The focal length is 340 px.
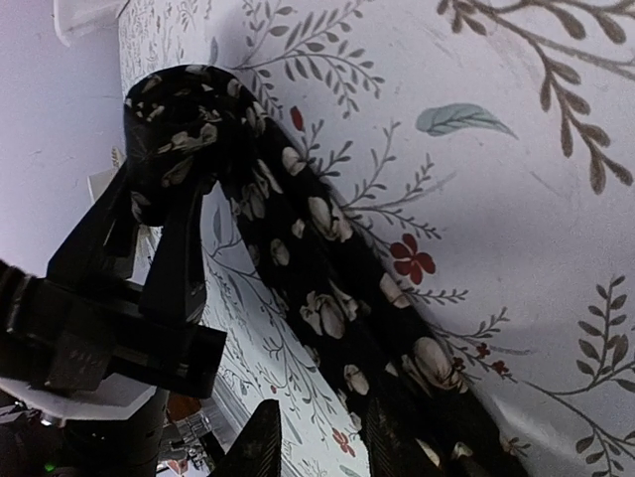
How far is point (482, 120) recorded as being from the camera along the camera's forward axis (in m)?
0.062

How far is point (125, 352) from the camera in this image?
117 mm

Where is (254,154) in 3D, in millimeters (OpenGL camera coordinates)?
(-26, 32, -131)

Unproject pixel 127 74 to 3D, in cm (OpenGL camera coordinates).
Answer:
(-31.3, 26.4, -44.9)

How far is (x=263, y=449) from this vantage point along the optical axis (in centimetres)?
6.7

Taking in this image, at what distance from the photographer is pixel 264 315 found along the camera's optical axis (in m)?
0.190

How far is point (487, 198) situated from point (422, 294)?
0.112 ft

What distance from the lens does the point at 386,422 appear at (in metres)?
0.075

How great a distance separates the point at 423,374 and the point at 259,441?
0.160 feet

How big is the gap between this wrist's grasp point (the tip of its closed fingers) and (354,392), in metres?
0.020

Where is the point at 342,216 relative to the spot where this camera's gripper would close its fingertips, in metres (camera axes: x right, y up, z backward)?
(0.006, 0.059, -0.012)

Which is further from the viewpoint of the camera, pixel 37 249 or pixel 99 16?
pixel 37 249

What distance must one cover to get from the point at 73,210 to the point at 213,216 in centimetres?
59.4

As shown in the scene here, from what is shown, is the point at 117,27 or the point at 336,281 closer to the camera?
the point at 336,281

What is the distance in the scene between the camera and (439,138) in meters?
0.072

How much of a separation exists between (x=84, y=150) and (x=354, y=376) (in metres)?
0.727

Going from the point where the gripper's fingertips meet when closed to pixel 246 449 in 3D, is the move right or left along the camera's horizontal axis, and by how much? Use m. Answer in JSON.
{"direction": "left", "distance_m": 0.018}

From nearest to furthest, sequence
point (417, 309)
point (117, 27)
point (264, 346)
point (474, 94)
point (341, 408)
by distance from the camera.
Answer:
point (474, 94), point (417, 309), point (341, 408), point (264, 346), point (117, 27)

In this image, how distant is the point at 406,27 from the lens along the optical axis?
2.69 inches

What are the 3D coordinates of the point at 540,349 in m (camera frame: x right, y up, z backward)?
(0.050, -0.025, -0.062)

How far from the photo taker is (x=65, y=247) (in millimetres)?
119

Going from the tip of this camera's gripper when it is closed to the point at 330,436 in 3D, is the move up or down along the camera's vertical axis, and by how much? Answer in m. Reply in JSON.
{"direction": "down", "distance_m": 0.059}

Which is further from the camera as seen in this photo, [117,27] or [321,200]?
[117,27]

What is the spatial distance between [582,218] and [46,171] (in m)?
0.798

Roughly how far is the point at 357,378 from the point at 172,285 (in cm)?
7.9

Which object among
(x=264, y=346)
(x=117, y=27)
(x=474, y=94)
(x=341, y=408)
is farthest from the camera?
(x=117, y=27)

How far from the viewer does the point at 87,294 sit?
11.9 cm
